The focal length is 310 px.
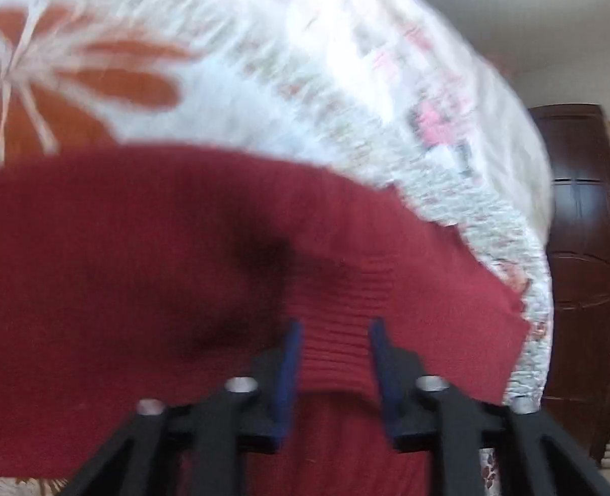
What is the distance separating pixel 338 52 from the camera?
0.51 metres

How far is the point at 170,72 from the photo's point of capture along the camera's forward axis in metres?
0.14

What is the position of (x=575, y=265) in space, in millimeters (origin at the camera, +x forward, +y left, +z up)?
(821, -993, -66)

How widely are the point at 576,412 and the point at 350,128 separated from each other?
1.15 m

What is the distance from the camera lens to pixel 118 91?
0.12 m

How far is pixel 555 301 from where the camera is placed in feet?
2.74

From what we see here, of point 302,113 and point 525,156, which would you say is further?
point 525,156

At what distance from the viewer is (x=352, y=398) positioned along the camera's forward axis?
0.533ft

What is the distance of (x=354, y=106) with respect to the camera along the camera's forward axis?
300 millimetres

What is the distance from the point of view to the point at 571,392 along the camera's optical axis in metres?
0.67

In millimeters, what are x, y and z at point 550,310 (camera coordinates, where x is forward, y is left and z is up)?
(496, -517, -135)

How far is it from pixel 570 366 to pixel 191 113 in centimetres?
121.7

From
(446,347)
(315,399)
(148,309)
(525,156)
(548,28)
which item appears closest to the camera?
(148,309)

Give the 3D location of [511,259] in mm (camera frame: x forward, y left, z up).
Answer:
(413, -327, -19)

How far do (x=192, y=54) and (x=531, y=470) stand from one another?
22.3cm

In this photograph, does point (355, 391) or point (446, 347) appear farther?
point (446, 347)

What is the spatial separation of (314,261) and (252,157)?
63mm

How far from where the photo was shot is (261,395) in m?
0.07

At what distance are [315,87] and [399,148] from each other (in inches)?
6.92

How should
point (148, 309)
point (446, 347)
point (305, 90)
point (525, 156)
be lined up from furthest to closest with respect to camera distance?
1. point (525, 156)
2. point (305, 90)
3. point (446, 347)
4. point (148, 309)

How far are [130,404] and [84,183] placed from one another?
0.329 ft

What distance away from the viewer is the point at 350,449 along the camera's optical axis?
15.9 cm

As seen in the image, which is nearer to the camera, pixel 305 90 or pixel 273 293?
pixel 273 293
